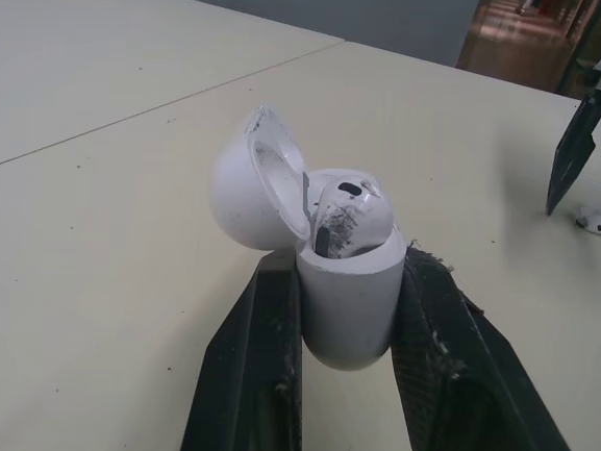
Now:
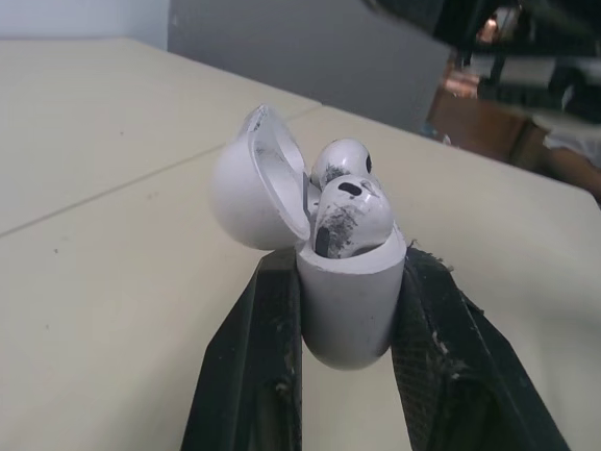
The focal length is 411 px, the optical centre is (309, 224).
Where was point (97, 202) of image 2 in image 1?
[117, 129]
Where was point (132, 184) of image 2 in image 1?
[152, 113]
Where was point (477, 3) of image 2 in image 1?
out of view
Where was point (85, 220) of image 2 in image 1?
[107, 144]
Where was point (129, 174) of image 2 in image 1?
[148, 104]
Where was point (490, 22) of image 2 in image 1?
out of view
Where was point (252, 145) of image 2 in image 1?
on the gripper
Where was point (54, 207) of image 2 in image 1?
[77, 133]
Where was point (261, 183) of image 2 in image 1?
moved
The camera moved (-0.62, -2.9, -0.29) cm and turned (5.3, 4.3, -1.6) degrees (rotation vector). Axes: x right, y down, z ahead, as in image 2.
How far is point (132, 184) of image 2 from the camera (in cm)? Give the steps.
Same point in image 1: (152, 113)
Lens distortion: small
Without the rotation = (152, 113) rotated by (-5.3, -4.3, 1.6) degrees = (122, 145)
Parallax in y = 145 - 184 = -39 px
Pixels from centre = 145 - 224 = -79 px
Depth = (focal length · move down - pixels from centre · move ahead) / parallax = (411 · (-2.9) - (-79) · (-0.29)) / (-39) = (-1191.9 - 22.91) / (-39) = -1214.81 / (-39) = 31.1 cm
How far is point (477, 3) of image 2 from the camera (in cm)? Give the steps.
Same point in image 1: out of view, so can't triangulate
Depth by eye ≈ 11.0 cm
